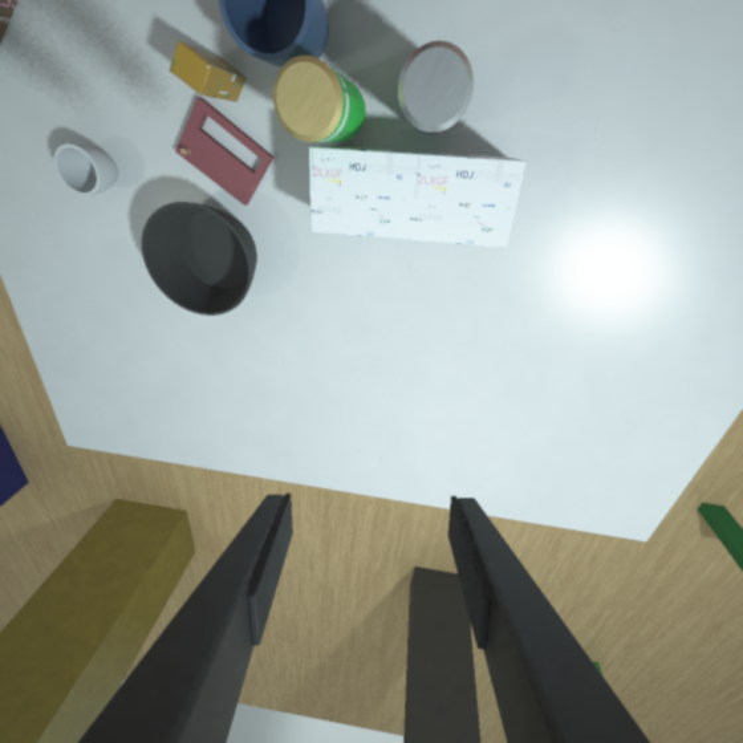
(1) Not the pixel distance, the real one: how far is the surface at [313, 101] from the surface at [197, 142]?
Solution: 205mm.
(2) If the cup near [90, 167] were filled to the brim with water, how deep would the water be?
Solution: 38mm.
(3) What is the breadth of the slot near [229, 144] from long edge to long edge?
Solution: 17mm.
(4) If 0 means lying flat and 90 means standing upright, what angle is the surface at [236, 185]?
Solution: 0 degrees.
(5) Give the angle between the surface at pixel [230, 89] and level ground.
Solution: 90 degrees.
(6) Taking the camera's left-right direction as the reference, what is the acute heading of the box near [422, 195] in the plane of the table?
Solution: 3 degrees.
